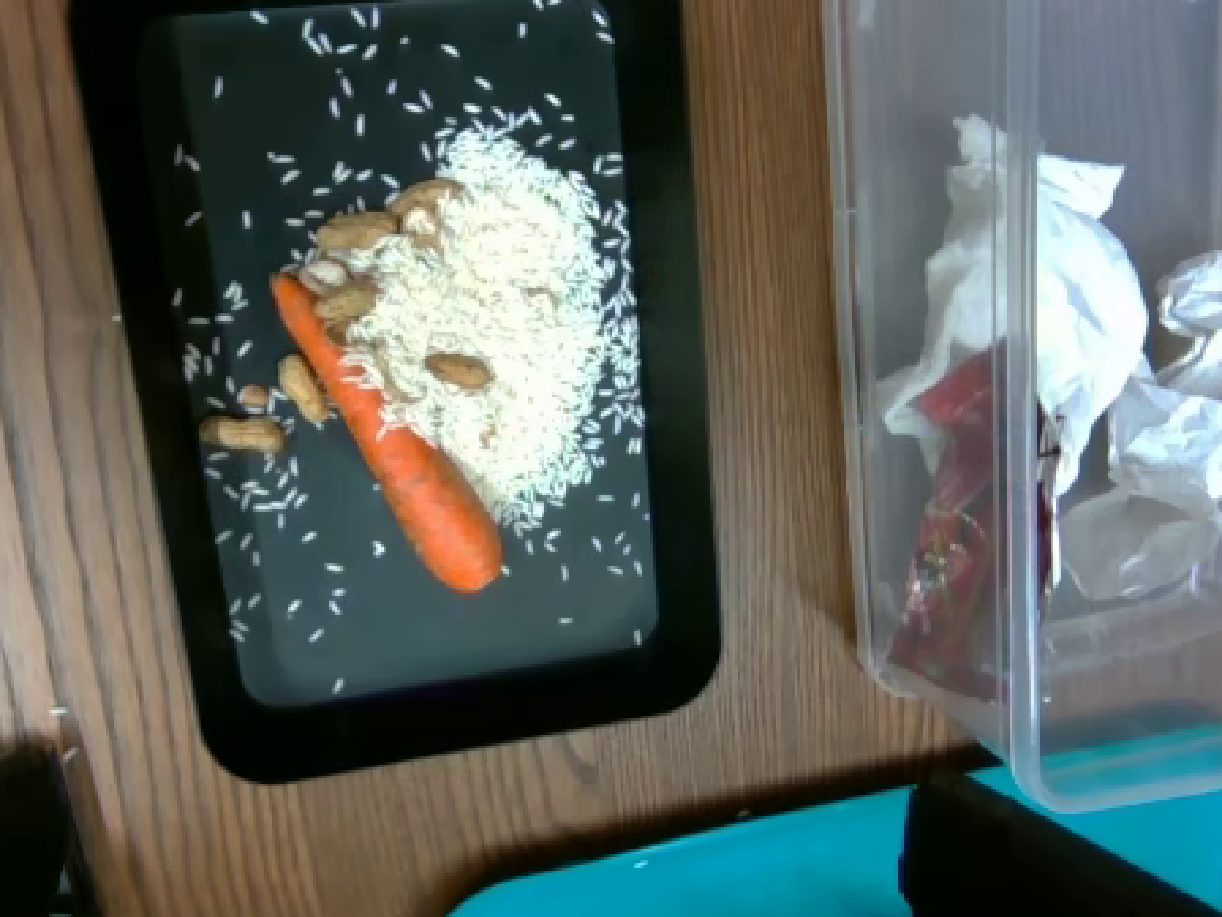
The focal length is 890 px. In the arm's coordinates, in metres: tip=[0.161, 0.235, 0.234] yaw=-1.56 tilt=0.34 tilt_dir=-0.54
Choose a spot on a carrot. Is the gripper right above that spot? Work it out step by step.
Carrot: pixel (390, 447)
Going straight down, the gripper lands at: (367, 479)
Gap right in the picture ≈ 0.007 m
Gap up in the picture ≈ 0.015 m
Picture right, in the arm's axes = (cos(yaw), sin(yaw)) = (cos(-1.56), sin(-1.56)) = (0.011, -1.000)
Picture up, in the arm's axes = (-sin(yaw), cos(yaw)) = (1.000, 0.011)
Move = gap right · picture right + gap up · picture up = 0.007 · (0.011, -1.000) + 0.015 · (1.000, 0.011) = (0.015, -0.007) m
Goal = tip + move = (0.161, 0.235) + (0.015, -0.007) = (0.176, 0.228) m
Distance to move = √(0.015² + (-0.007)²) = 0.017 m
Lined up (within 0.02 m)? 0.017 < 0.02, so yes
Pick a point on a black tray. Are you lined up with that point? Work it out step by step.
Black tray: pixel (684, 409)
Going straight down, the gripper lands at: (367, 479)
Gap right in the picture ≈ 0.121 m
Gap up in the picture ≈ 0.026 m
Picture right, in the arm's axes = (cos(yaw), sin(yaw)) = (cos(-1.56), sin(-1.56)) = (0.011, -1.000)
Picture up, in the arm's axes = (-sin(yaw), cos(yaw)) = (1.000, 0.011)
Move = gap right · picture right + gap up · picture up = 0.121 · (0.011, -1.000) + 0.026 · (1.000, 0.011) = (0.027, -0.121) m
Goal = tip + move = (0.161, 0.235) + (0.027, -0.121) = (0.188, 0.114) m
Distance to move = √(0.027² + (-0.121)²) = 0.124 m
Lined up (within 0.02 m)? 0.124 ≥ 0.02, so no
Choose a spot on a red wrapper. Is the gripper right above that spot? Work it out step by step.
Red wrapper: pixel (951, 531)
Going straight down, the gripper lands at: (367, 479)
Gap right in the picture ≈ 0.208 m
Gap up in the picture ≈ -0.016 m
Picture right, in the arm's axes = (cos(yaw), sin(yaw)) = (cos(-1.56), sin(-1.56)) = (0.011, -1.000)
Picture up, in the arm's axes = (-sin(yaw), cos(yaw)) = (1.000, 0.011)
Move = gap right · picture right + gap up · picture up = 0.208 · (0.011, -1.000) + (-0.016) · (1.000, 0.011) = (-0.014, -0.208) m
Goal = tip + move = (0.161, 0.235) + (-0.014, -0.208) = (0.147, 0.027) m
Distance to move = √((-0.014)² + (-0.208)²) = 0.208 m
Lined up (within 0.02 m)? 0.208 ≥ 0.02, so no
